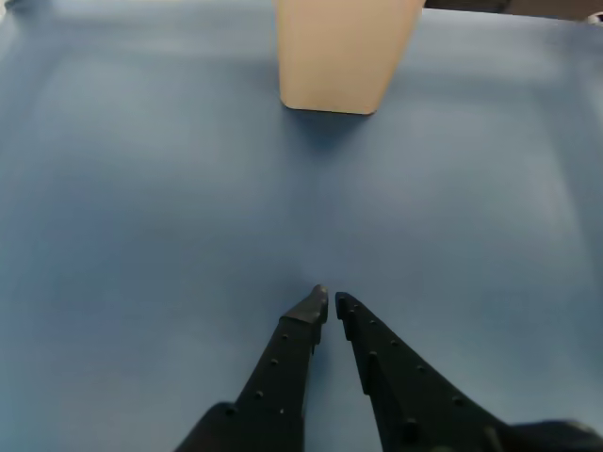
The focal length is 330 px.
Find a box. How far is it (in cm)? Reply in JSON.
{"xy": [344, 56], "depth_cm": 16.7}
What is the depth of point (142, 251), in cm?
16.8
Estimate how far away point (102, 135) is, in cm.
19.4
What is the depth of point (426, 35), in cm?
23.2
